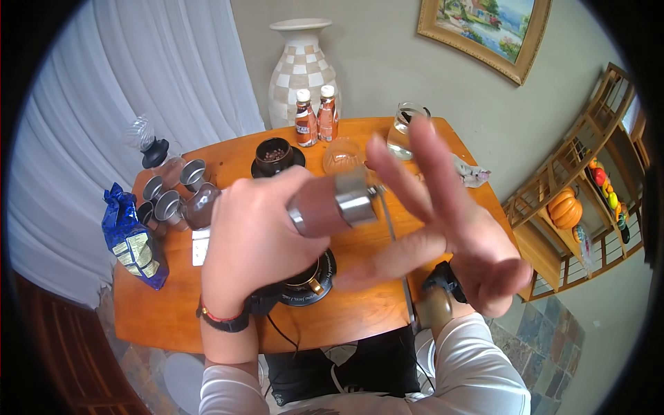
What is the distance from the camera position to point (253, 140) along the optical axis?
1.993ft

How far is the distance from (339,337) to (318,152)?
435mm

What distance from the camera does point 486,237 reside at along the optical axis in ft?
0.29

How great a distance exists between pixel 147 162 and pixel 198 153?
0.18 metres

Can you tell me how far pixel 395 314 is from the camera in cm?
37.8

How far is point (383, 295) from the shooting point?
0.39 metres

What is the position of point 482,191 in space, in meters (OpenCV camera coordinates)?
(0.440, -0.072, 0.519)

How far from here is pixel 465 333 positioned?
23.3cm

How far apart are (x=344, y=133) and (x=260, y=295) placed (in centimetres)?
50.0

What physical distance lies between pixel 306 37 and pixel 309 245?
1.03 meters

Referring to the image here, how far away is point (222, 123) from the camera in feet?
4.08

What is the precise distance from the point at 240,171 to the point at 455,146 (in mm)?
675

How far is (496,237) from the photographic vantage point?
0.302 ft

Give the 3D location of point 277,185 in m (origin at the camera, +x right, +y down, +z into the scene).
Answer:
(-0.046, -0.024, 0.168)

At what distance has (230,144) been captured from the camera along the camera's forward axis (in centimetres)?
57.7

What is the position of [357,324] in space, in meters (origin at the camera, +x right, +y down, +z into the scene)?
(0.044, 0.208, 0.366)

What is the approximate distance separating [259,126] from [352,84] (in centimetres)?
81.9

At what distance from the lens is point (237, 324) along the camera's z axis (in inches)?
8.06
